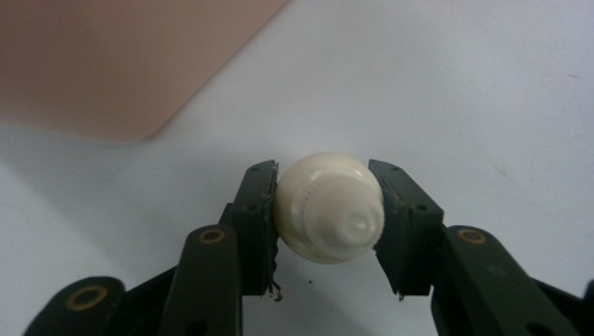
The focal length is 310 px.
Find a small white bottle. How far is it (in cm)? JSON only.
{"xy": [329, 206], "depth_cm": 7.5}
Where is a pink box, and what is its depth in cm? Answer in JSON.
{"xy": [105, 63], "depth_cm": 13.3}
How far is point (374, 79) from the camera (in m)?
0.134
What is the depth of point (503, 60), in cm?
13.5
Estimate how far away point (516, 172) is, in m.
0.133
